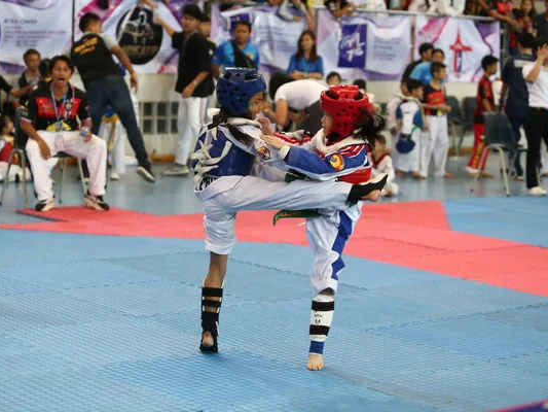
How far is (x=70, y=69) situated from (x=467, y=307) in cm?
527

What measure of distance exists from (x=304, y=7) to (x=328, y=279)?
10.5m

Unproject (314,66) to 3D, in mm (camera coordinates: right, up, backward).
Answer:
(567, 1972, -13985)

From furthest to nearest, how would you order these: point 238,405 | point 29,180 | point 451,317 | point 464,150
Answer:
point 464,150 → point 29,180 → point 451,317 → point 238,405

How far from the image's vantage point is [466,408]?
4.48 meters

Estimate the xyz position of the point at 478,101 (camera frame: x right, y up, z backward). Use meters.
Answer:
(3.04, 1.55, -14.68)

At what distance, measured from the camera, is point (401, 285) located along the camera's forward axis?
282 inches

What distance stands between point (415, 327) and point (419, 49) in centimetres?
999

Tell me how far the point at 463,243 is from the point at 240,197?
14.6 ft

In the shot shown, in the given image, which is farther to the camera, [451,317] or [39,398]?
[451,317]

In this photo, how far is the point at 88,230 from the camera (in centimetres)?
901

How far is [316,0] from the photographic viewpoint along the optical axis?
611 inches

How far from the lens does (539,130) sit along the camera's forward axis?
12.3 m

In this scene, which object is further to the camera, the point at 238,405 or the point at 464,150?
the point at 464,150

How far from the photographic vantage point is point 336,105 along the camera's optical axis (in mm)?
4883

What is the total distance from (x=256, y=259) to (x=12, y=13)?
6.33 metres

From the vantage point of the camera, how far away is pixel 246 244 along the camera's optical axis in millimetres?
8640

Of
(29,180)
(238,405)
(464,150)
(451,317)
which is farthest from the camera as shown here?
(464,150)

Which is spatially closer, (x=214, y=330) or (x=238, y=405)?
(x=238, y=405)

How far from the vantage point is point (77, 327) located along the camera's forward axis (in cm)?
572

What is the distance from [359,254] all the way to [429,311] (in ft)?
6.51

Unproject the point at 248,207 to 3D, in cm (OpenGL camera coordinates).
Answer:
(-13, -1, -501)

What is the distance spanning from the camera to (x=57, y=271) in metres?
7.23
